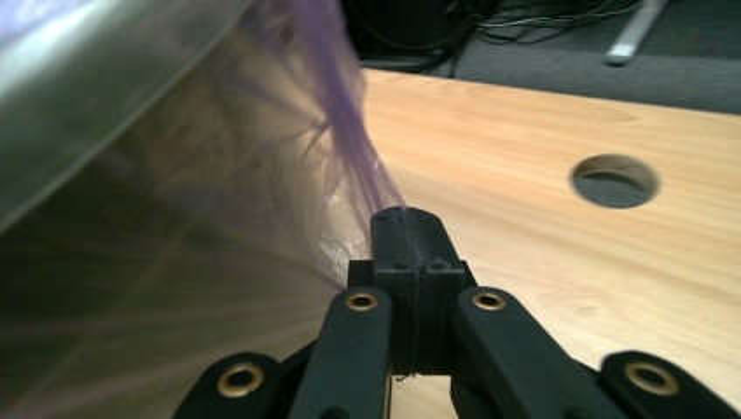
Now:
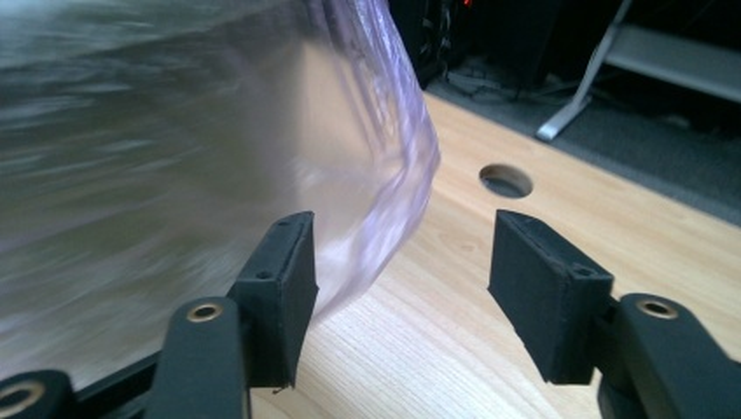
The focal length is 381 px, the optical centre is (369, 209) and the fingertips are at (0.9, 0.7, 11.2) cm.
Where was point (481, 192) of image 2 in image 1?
[581, 209]
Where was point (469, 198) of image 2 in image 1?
[566, 223]
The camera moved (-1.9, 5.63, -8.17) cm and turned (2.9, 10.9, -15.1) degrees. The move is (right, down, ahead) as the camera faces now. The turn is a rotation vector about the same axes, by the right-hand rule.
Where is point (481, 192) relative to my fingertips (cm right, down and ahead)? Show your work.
Match in image 1: (581, 209)
Lens distortion: small
Corrected for the turn = (581, 209) rotated by (-2.9, -10.9, 15.1) degrees = (487, 269)
Parallax in y = 269 − 192 = 77 px
Pixels from centre = 269 − 209 = 60 px
Depth = (focal length × move down − pixels from centre × move ahead) / parallax = (381 × 5.63 − 60 × (-8.17)) / 77 = (2145.03 − (-490.2)) / 77 = 2635.23 / 77 = 34.2 cm
Right of the camera = (x − centre x) × depth / focal length = (481 − 369) × 34.2 / 381 = 10.1 cm
Down from the camera = (y − centre y) × depth / focal length = (192 − 209) × 34.2 / 381 = -1.5 cm
Offset = (right, down, depth) − fingertips = (10.1, -1.5, 34.2) − (0.9, 0.7, 11.2) = (9.2, -2.2, 23.0) cm
Between the fingers? no
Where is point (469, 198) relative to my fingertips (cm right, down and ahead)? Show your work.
Match in image 1: (566, 223)
Lens distortion: small
Corrected for the turn = (566, 223) rotated by (-2.9, -10.9, 15.1) degrees = (471, 279)
Parallax in y = 279 − 198 = 81 px
Pixels from centre = 279 − 209 = 70 px
Depth = (focal length × move down − pixels from centre × move ahead) / parallax = (381 × 5.63 − 70 × (-8.17)) / 81 = (2145.03 − (-571.9)) / 81 = 2716.93 / 81 = 33.5 cm
Right of the camera = (x − centre x) × depth / focal length = (469 − 369) × 33.5 / 381 = 8.8 cm
Down from the camera = (y − centre y) × depth / focal length = (198 − 209) × 33.5 / 381 = -1.0 cm
Offset = (right, down, depth) − fingertips = (8.8, -1.0, 33.5) − (0.9, 0.7, 11.2) = (7.9, -1.7, 22.3) cm
Between the fingers? no
